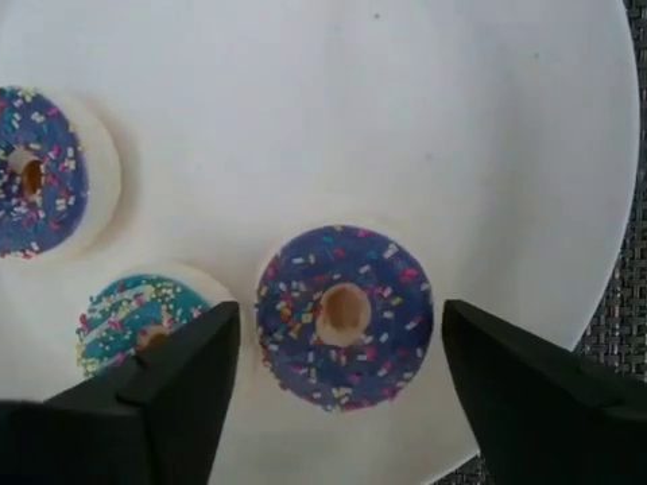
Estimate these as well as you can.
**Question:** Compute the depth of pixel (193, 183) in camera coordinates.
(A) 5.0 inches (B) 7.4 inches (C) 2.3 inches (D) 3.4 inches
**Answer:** (A) 5.0 inches

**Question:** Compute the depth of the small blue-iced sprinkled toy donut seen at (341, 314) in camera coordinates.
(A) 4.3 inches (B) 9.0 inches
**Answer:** (A) 4.3 inches

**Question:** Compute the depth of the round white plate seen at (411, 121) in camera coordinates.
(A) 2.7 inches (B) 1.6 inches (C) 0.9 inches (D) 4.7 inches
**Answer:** (D) 4.7 inches

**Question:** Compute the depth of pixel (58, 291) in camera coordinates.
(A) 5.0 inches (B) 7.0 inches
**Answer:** (A) 5.0 inches

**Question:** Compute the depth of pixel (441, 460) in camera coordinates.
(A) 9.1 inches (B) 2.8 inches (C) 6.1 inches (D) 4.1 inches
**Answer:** (D) 4.1 inches

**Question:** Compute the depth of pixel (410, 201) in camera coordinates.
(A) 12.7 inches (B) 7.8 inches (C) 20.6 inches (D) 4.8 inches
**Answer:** (D) 4.8 inches

